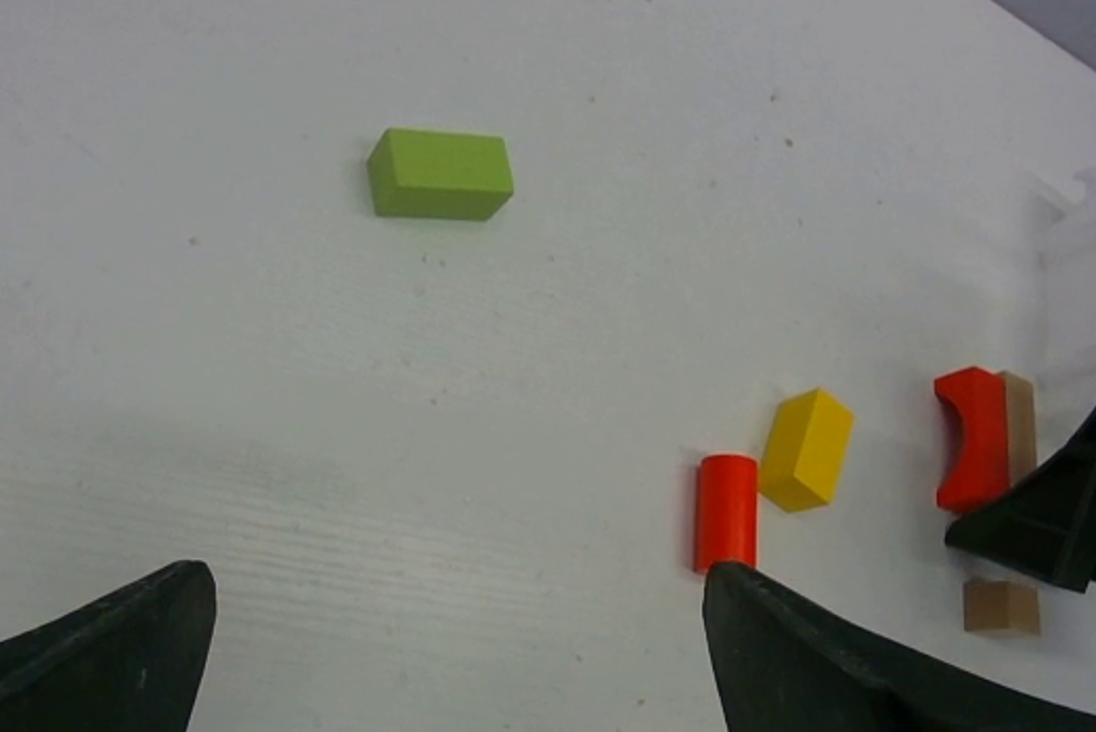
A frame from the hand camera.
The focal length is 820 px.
(1) Dragging a cursor across the photo from the right edge to the left edge, which would it pass first, the green block at (443, 175) or the yellow block at (807, 447)?
Solution: the yellow block
(2) Counting sideways only, which of the red cylinder at (728, 512) or the green block at (443, 175) sits farther from the right side of the frame?
Solution: the green block
(3) If the camera turned toward the yellow block at (807, 447) and badly overshot, from which edge of the view would the yellow block at (807, 447) leave, left or right?
Solution: left
(4) If you swept your eyes down from the top edge of the picture, which of the green block at (443, 175) or the yellow block at (807, 447) would you come to first?
Solution: the green block
